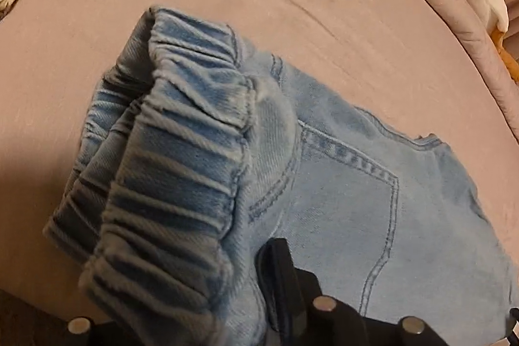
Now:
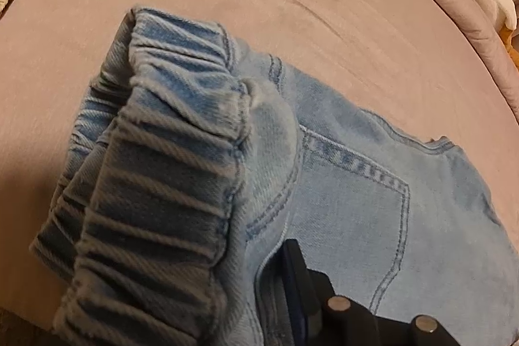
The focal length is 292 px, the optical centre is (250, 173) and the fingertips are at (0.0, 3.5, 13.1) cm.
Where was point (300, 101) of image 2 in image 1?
[299, 98]
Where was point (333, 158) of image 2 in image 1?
[329, 151]
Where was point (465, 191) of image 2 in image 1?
[453, 186]
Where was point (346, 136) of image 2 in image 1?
[340, 131]
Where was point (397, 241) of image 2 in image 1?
[387, 229]
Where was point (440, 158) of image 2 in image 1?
[428, 154]
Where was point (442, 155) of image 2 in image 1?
[430, 152]
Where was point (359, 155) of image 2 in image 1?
[352, 149]
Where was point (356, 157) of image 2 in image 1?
[349, 150]
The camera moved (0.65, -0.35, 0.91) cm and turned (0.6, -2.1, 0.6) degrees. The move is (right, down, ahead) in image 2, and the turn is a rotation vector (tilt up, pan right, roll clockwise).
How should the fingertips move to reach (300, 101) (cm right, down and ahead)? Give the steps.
Same point in image 1: (299, 98)
Lens distortion: small
With the camera's turn undone = (299, 98) rotated by (-0.6, 2.1, -0.6) degrees = (309, 100)
Disparity in x = 309 - 300 = 9 px, too small to triangulate
Depth by eye ≈ 16.2 cm
Right of the camera ≈ 2.9 cm
Down from the camera ≈ -4.1 cm
Offset = (right, down, depth) - fingertips = (2.9, -4.1, 16.2) - (0.0, 3.5, 13.1) = (2.9, -7.6, 3.1) cm
Between the fingers? no
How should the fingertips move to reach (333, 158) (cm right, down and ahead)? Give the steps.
Same point in image 1: (329, 151)
Lens distortion: small
With the camera's turn undone = (329, 151) rotated by (-0.6, 2.1, -0.6) degrees = (340, 153)
Disparity in x = 340 - 333 = 7 px, too small to triangulate
Depth by eye ≈ 16.1 cm
Right of the camera = (x - centre x) × depth / focal length = (333 - 250) × 16.1 / 292 = 4.6 cm
Down from the camera = (y - centre y) × depth / focal length = (158 - 173) × 16.1 / 292 = -0.8 cm
Offset = (right, down, depth) - fingertips = (4.6, -0.8, 16.1) - (0.0, 3.5, 13.1) = (4.6, -4.3, 3.0) cm
Between the fingers? no
